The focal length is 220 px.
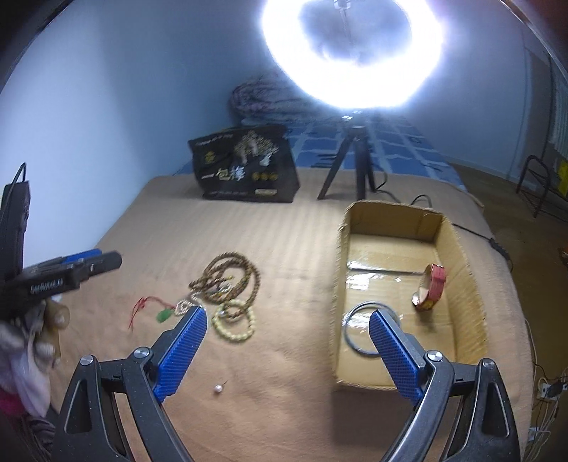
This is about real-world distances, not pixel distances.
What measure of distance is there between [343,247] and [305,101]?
3.140 feet

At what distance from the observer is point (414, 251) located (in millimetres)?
309

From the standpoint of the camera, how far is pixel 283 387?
20.5 centimetres

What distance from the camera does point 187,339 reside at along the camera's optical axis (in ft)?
0.280

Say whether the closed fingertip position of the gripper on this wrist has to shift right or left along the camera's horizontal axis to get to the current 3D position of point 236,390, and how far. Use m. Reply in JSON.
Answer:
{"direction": "left", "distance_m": 0.057}

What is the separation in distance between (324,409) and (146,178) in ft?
2.598

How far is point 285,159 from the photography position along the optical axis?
403 millimetres

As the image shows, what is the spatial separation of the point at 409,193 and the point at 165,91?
87.9 centimetres

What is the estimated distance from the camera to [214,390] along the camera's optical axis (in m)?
0.207

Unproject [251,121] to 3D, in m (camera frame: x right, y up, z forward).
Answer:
(-0.183, 0.673, 1.029)

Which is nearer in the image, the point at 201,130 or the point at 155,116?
the point at 155,116

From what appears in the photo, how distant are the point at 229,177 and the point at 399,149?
618mm

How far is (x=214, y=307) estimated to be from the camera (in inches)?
11.42

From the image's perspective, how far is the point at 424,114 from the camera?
1.128 m

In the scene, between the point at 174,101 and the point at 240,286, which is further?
the point at 174,101

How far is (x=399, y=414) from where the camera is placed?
159 mm

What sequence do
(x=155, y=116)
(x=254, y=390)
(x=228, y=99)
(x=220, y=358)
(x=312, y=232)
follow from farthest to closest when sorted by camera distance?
(x=228, y=99) → (x=155, y=116) → (x=312, y=232) → (x=220, y=358) → (x=254, y=390)

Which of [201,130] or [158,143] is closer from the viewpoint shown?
[158,143]

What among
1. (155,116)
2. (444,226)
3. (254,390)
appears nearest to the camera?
(254,390)

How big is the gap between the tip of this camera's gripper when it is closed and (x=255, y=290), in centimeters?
17.8

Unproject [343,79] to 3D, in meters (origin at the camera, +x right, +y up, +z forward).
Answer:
(0.088, 0.256, 0.253)

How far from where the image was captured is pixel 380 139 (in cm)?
75.2

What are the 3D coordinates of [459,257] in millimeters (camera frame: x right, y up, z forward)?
(240, -14, 233)

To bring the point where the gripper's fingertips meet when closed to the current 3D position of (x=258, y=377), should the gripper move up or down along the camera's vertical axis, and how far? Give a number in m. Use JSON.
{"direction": "down", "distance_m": 0.113}

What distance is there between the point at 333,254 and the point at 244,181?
0.832ft

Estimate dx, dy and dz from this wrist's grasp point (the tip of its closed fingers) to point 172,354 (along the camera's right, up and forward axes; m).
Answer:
(-0.046, -0.006, -0.059)

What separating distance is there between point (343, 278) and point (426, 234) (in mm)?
185
